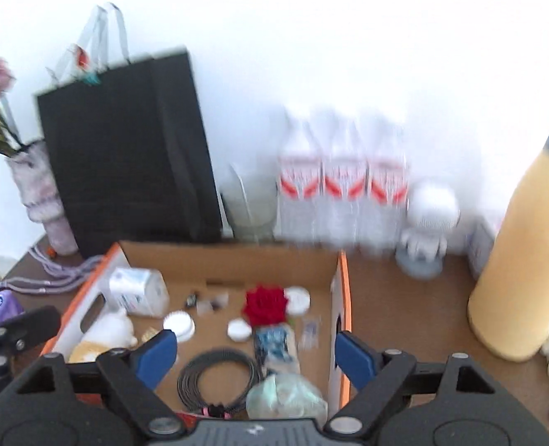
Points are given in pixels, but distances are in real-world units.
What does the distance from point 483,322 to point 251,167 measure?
40.5 centimetres

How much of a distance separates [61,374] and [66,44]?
1.895ft

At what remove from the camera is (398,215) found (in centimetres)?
42.2

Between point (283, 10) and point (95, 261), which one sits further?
point (95, 261)

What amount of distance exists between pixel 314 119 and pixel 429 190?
0.187 metres

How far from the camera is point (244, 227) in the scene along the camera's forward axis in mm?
467

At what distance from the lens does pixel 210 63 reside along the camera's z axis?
1.300 feet

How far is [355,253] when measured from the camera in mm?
481

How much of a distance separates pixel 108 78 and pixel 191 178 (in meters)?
0.185

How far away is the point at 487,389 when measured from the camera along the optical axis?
0.203ft

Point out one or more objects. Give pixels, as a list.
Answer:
- water bottles (343,187)

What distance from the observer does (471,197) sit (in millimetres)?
427

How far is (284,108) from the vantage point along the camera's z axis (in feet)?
1.374

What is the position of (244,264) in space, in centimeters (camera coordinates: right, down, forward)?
(-4.1, 5.5, 40.8)

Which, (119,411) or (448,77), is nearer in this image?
(119,411)

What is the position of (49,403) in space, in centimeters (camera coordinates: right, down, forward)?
(-5.1, 3.9, 4.7)

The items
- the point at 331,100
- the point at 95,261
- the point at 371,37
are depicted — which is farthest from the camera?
the point at 95,261

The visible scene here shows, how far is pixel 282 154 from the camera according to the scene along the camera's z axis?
1.360 ft
